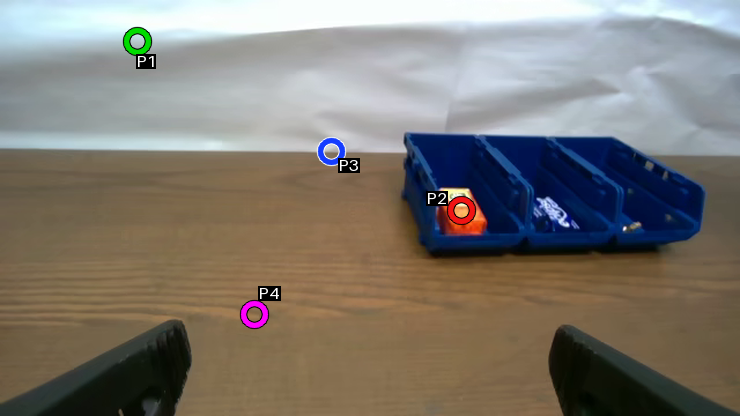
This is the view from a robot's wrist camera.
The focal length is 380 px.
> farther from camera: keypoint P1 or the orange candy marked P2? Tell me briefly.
Probably keypoint P1.
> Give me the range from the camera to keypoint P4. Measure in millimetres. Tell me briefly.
Roughly 322 mm from the viewpoint.
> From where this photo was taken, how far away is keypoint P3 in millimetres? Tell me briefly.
625 mm from the camera.
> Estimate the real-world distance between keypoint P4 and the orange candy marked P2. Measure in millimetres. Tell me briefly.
About 230 mm, straight-line.
